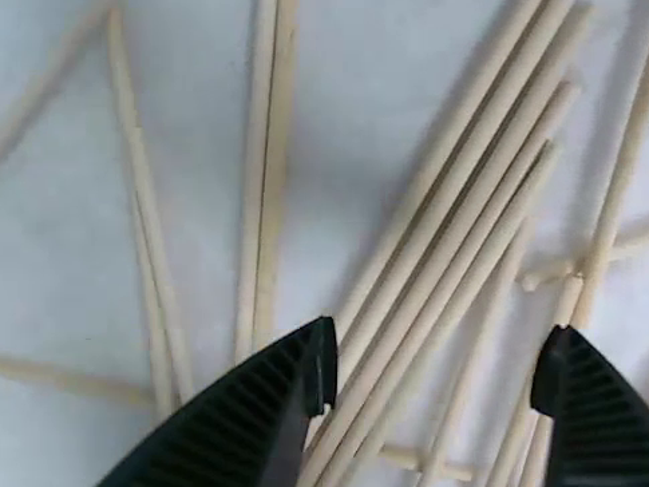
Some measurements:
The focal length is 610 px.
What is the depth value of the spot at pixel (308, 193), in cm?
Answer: 18.3 cm.
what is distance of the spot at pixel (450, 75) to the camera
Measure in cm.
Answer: 16.5 cm.
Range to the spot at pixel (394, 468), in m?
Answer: 0.199 m.
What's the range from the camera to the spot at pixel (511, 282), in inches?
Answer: 6.8 in.
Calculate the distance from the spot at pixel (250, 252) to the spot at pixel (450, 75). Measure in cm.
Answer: 7.9 cm.
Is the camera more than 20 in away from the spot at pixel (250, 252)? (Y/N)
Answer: N.
